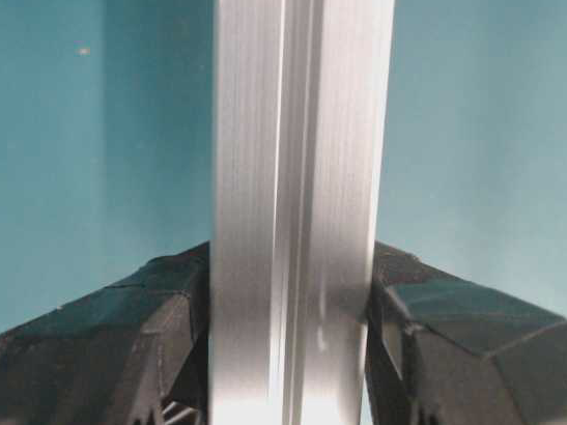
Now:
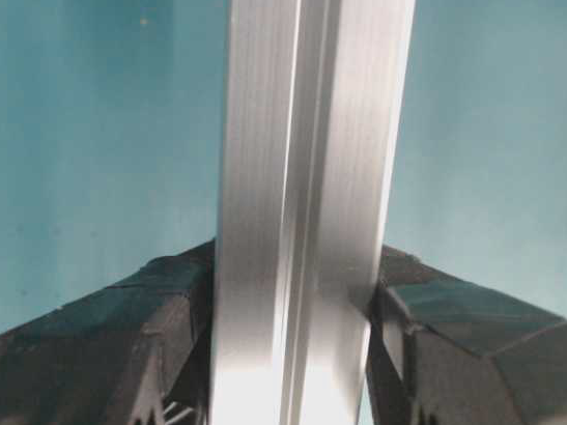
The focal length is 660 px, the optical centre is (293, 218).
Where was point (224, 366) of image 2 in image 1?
moved
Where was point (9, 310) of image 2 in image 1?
out of view
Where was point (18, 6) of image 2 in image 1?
out of view
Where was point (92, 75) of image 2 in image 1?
out of view
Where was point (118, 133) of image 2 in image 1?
[32, 194]
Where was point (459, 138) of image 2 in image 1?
[504, 187]
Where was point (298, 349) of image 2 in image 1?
moved
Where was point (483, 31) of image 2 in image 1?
[536, 39]
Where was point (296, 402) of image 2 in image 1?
moved
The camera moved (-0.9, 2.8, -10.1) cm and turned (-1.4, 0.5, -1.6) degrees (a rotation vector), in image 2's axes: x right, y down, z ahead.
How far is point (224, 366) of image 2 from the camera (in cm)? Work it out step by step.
Same point in image 1: it moved, so can't triangulate
Depth ≈ 12.3 cm
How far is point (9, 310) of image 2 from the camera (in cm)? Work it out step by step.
Same point in image 1: out of view, so can't triangulate
Depth ≈ 39.0 cm
